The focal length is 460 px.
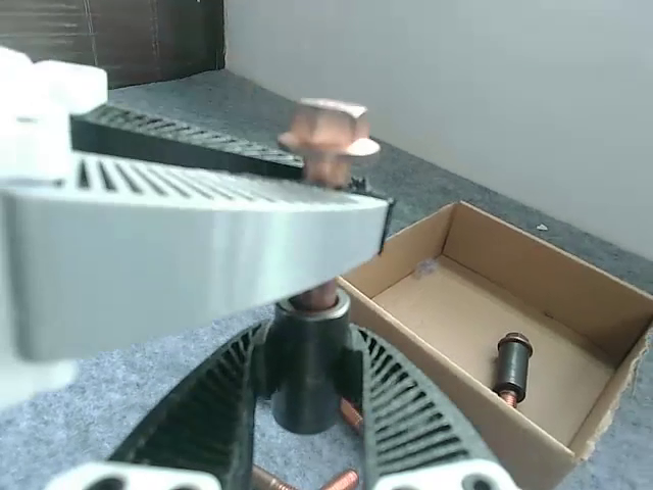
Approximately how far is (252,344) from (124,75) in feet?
2.26

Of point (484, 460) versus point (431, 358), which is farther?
point (431, 358)

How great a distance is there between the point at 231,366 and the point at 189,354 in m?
0.19

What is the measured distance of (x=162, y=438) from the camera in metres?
0.08

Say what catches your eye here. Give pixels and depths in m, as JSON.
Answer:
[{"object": "black sleeve", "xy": [304, 384], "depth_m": 0.110}]

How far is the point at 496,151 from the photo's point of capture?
0.48m

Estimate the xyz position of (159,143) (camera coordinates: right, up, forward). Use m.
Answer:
(-0.042, 0.024, 0.110)

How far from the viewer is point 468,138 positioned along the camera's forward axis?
0.50 metres

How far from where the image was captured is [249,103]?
2.253ft

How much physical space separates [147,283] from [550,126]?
1.494 feet

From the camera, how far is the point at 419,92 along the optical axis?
519mm

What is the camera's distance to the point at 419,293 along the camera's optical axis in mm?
344

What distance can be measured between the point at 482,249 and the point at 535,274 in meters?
0.04

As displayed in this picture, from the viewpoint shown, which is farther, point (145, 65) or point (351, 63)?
point (145, 65)

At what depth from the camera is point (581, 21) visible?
0.39m

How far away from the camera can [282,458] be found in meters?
0.23

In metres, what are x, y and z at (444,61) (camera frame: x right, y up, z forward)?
(0.111, 0.193, 0.487)

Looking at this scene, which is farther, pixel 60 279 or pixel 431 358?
pixel 431 358
